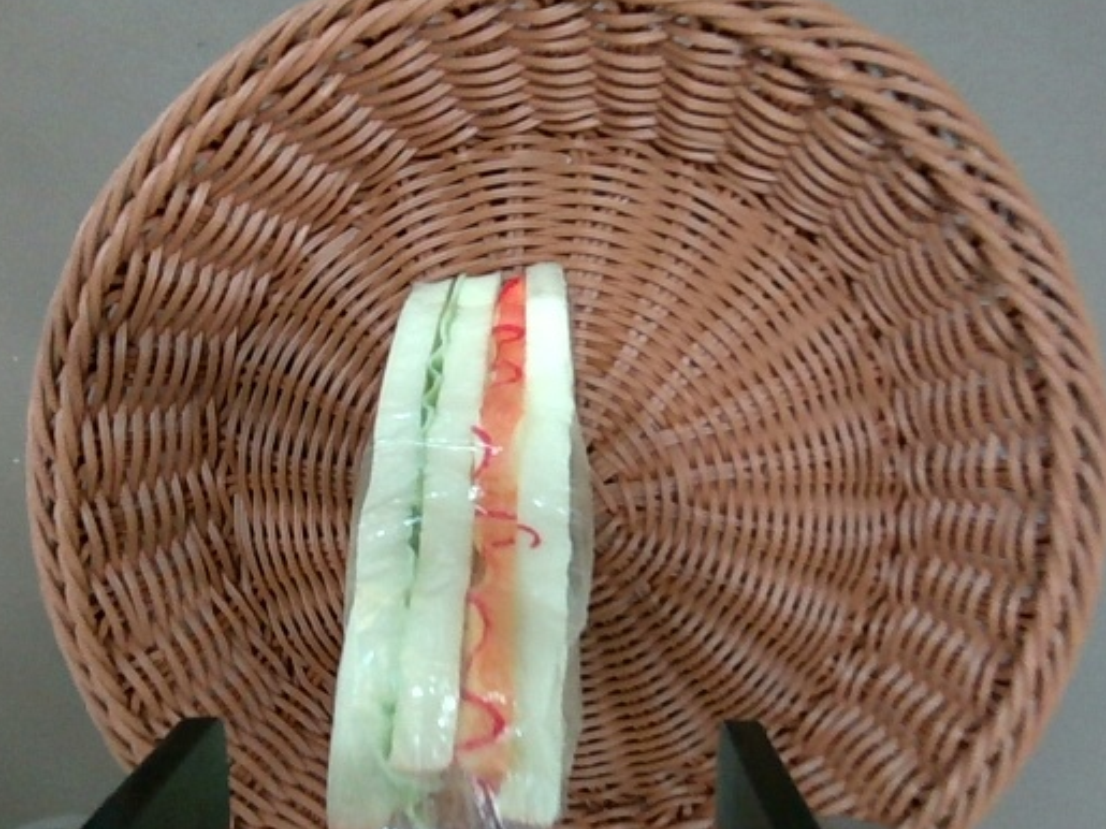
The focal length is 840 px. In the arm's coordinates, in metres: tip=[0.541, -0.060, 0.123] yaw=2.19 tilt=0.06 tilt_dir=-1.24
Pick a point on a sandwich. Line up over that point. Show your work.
Sandwich: pixel (460, 587)
Where the gripper would land: (479, 730)
Offset right in the image ≈ -0.006 m
Offset up in the image ≈ 0.024 m
Image right, in the arm's axes = (cos(yaw), sin(yaw)) = (cos(2.19), sin(2.19)) = (-0.580, 0.814)
Image up, in the arm's axes = (-sin(yaw), cos(yaw)) = (-0.814, -0.580)
Move = offset right × image right + offset up × image up = -0.006 × (-0.580, 0.814) + 0.024 × (-0.814, -0.580) = (-0.016, -0.019) m
Target = tip + move = (0.541, -0.060) + (-0.016, -0.019) = (0.525, -0.079) m
Length of the move = √((-0.016)² + (-0.019)²) = 0.025 m
Lined up before moving (within 0.02 m)? 0.025 ≥ 0.02, so no
